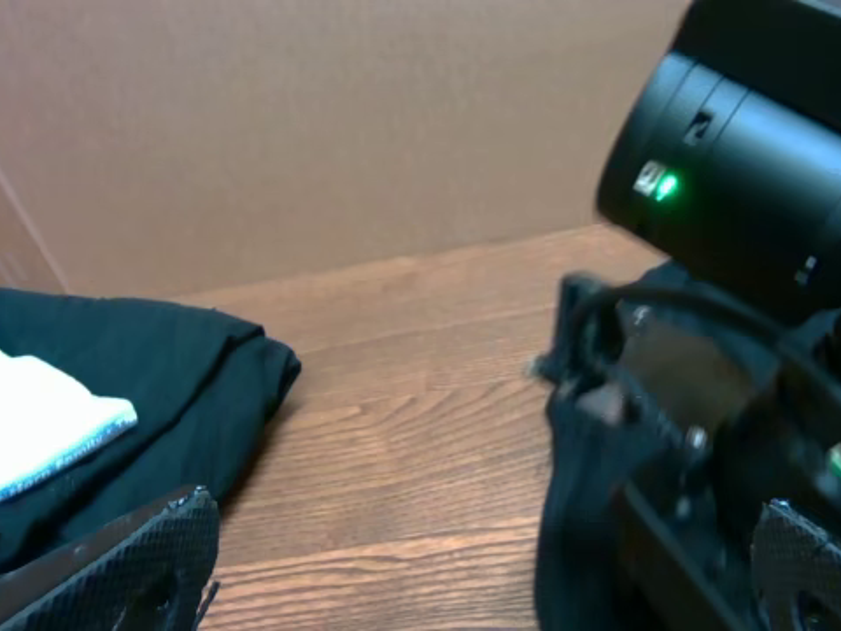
Q1. Do we move right or left to line up with the black cloth at (179, 358)?
A1. left

Q2. sideways move needed to align with the dark fabric at (584, 603)? (in inches) Number only. Use signs: + is right.
A2. 1.6

Q3. In the wrist cam view, is the dark fabric at (584, 603) up or down from where the gripper points, and by how much? (in inches) Number only. Count down as positive.
A3. 5.8

Q4. how far do I still have to push forward to be even with the black cloth at (179, 358)
(in inches) Number only.
A4. 9.1

